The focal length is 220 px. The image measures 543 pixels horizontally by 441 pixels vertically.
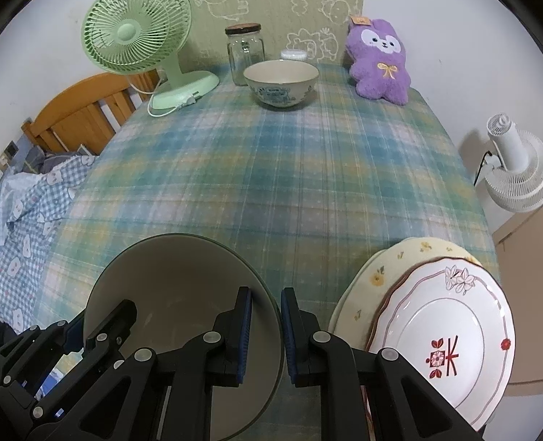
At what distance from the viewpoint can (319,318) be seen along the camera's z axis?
181mm

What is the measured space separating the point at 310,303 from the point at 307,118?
0.930 feet

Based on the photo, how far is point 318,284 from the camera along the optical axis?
0.649 feet

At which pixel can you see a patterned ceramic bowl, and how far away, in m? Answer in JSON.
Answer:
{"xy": [280, 84], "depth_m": 0.274}

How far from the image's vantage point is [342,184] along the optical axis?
257 millimetres

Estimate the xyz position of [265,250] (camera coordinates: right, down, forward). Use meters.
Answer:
(-0.006, 0.030, 0.219)

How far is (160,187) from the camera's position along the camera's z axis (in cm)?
27.5

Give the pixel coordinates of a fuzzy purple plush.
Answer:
(378,58)

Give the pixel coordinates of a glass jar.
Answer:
[246, 53]

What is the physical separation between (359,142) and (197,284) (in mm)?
287

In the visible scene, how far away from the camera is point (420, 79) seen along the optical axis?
1.336ft

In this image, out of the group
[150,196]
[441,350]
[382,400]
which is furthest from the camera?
[150,196]

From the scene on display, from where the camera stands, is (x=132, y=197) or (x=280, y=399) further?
(x=132, y=197)

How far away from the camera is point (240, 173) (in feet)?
0.90

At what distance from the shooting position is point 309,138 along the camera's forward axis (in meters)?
0.30

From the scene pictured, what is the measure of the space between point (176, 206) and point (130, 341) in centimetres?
17.2

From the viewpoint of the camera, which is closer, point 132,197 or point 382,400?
point 382,400

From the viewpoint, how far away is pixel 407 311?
0.14 metres

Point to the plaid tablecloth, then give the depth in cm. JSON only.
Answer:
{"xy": [284, 178], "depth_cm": 26.6}

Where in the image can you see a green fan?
[135,36]

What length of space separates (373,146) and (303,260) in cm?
20.9

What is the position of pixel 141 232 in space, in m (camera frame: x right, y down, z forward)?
(-0.159, 0.012, 0.239)
